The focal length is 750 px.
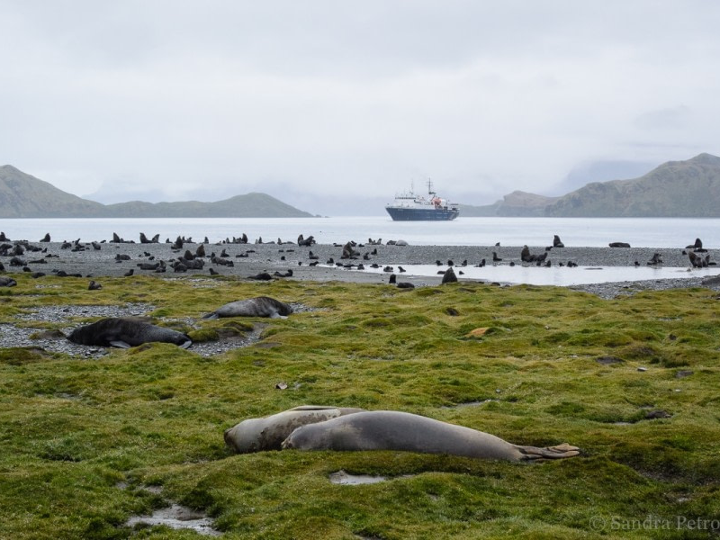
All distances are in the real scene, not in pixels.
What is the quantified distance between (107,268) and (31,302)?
2485 cm

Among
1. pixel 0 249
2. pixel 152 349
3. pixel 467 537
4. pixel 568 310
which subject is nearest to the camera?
pixel 467 537

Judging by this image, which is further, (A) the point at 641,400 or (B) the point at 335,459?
(A) the point at 641,400

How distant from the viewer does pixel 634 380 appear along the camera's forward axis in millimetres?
17680

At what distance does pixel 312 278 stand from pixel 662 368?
33493 millimetres

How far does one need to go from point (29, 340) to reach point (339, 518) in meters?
18.1

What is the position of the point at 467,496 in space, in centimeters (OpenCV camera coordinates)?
(142, 298, 983)

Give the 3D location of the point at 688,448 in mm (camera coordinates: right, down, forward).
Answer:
(5195, 2822, 11784)

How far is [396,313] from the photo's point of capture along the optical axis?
3046cm

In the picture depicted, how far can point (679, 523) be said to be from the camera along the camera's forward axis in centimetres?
904

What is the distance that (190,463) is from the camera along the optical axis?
1201 cm

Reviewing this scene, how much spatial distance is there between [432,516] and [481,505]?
0.74 meters

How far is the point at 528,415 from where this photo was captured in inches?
577

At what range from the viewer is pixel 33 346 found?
72.1 ft

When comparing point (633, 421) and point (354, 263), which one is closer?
point (633, 421)

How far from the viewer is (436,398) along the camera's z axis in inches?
645

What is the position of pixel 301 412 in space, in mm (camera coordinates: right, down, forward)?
(-1013, 2490, 12996)

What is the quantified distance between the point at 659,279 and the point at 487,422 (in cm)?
4039

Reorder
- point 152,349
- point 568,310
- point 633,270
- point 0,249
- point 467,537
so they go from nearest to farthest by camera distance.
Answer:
point 467,537
point 152,349
point 568,310
point 633,270
point 0,249

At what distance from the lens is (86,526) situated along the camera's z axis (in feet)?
29.7

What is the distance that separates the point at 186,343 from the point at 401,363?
7.43 m

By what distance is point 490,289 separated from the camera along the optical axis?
40182 mm

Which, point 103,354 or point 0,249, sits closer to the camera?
point 103,354
